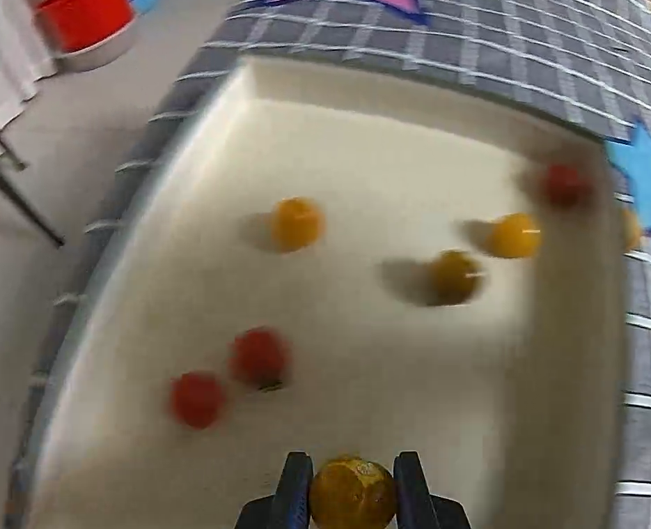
**farther from camera: the surface at x=399, y=497 than the surface at x=578, y=204?**
no

**Depth to the surface at x=210, y=275, please. [inches]**
7.4

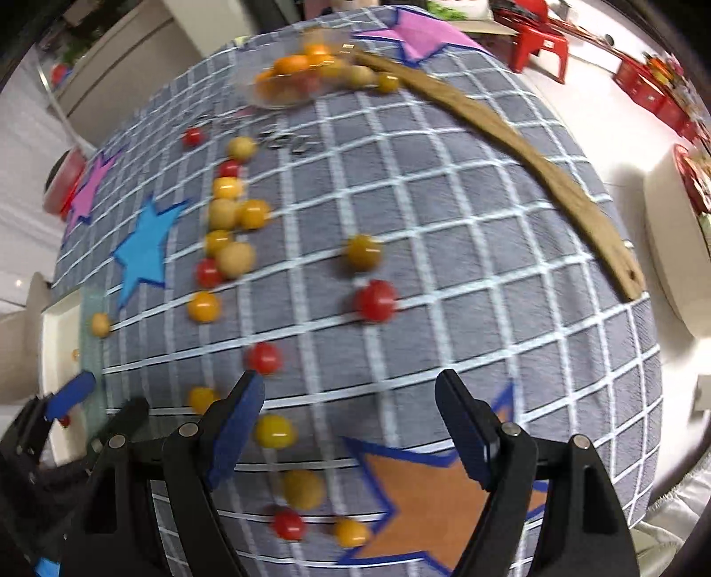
**farther from camera: the surface at x=317, y=245 than the surface at x=345, y=464?**
yes

**Depth to the surface at x=423, y=102, please. [inches]**
7.3

